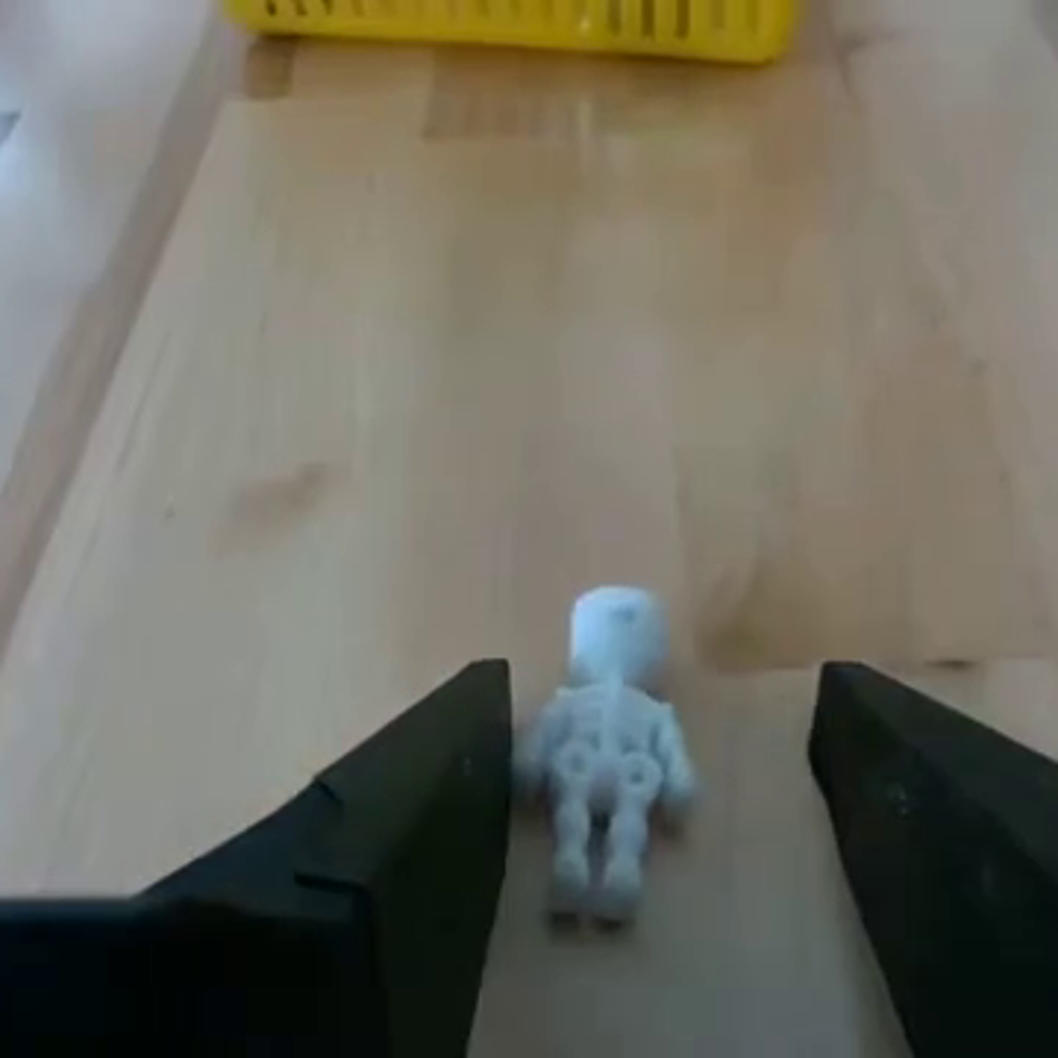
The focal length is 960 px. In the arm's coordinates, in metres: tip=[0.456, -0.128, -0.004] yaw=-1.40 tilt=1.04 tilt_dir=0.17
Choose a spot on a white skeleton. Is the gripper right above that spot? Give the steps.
White skeleton: at (606, 753)
Going straight down, the gripper lands at: (672, 704)
Gap right in the image: about -0.007 m
Gap up in the image: about -0.008 m
Image right, in the arm's axes = (cos(yaw), sin(yaw)) = (cos(-1.40), sin(-1.40)) = (0.170, -0.985)
Image up, in the arm's axes = (-sin(yaw), cos(yaw)) = (0.985, 0.170)
Move = gap right * image right + gap up * image up = -0.007 * (0.170, -0.985) + (-0.008) * (0.985, 0.170) = (-0.009, 0.006) m
New position = tip + move = (0.456, -0.128) + (-0.009, 0.006) = (0.447, -0.122) m
Length of the move = sqrt((-0.009)^2 + 0.006^2) = 0.011 m
Lined up (within 0.02 m)? 0.011 < 0.02, so yes
